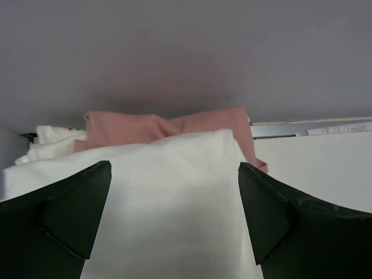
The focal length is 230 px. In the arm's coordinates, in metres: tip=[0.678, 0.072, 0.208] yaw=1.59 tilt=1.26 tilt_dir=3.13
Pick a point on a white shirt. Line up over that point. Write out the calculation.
White shirt: at (168, 197)
Going straight down, the gripper lands at: (170, 184)
Gap right in the picture ~ -0.001 m
Gap up in the picture ~ -0.011 m
Picture right, in the arm's axes = (cos(yaw), sin(yaw)) = (cos(1.59), sin(1.59)) = (-0.019, 1.000)
Picture up, in the arm's axes = (-sin(yaw), cos(yaw)) = (-1.000, -0.019)
Move = gap right * picture right + gap up * picture up = -0.001 * (-0.019, 1.000) + (-0.011) * (-1.000, -0.019) = (0.011, -0.001) m
Target = tip + move = (0.678, 0.072) + (0.011, -0.001) = (0.689, 0.071) m
Distance to move = sqrt(0.011**2 + (-0.001)**2) = 0.011 m
Lined up before moving (within 0.02 m)? 0.011 < 0.02, so yes
